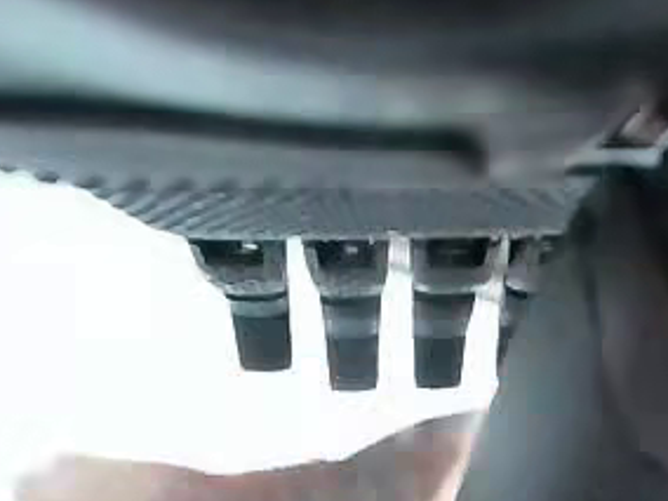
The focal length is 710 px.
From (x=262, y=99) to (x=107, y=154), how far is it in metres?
0.02

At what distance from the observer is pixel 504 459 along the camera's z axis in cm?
6.3

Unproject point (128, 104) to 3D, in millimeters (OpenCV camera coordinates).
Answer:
(-15, -10, 60)

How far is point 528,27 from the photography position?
0.169ft

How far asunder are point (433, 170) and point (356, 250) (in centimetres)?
6.2

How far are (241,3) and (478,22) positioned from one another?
0.052 feet

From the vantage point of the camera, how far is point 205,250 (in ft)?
0.41

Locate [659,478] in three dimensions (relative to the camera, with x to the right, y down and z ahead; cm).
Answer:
(2.4, 1.7, 4.9)

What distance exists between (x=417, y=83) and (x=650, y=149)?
0.76 inches

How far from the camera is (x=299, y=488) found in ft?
0.47

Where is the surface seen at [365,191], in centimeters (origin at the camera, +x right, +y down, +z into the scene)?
(0.3, -0.5, 6.7)

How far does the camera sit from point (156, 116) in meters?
0.06

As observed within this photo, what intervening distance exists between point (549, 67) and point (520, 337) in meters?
0.02

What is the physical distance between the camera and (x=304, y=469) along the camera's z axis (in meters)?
0.15

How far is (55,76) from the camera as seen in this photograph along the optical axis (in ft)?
0.19

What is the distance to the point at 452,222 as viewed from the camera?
7.4cm

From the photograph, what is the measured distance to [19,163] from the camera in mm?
68
